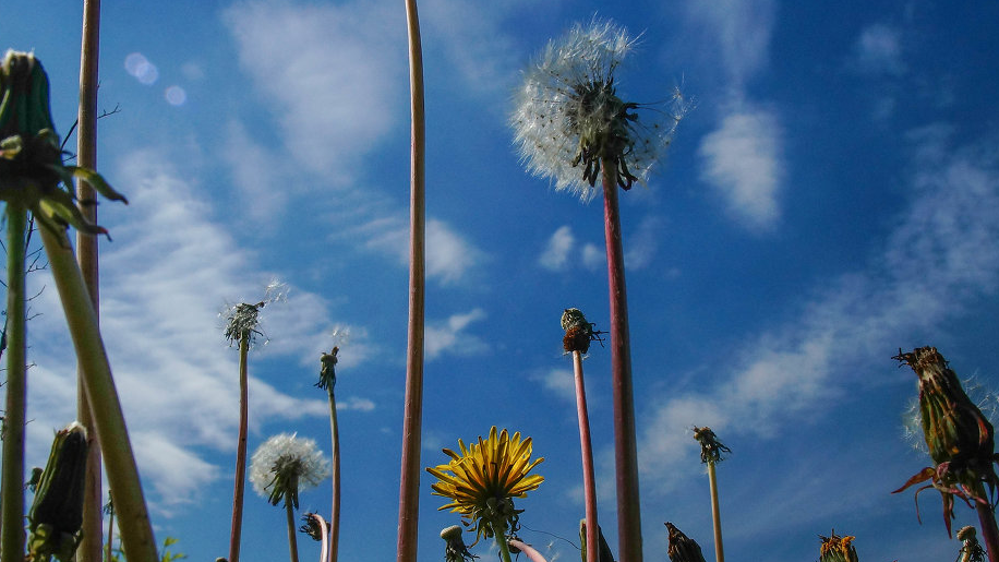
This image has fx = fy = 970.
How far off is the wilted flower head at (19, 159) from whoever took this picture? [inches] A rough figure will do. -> 6
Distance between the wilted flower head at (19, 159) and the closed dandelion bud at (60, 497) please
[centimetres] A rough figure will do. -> 5
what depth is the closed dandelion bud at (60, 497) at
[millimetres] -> 152
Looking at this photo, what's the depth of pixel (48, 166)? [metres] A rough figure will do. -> 0.14
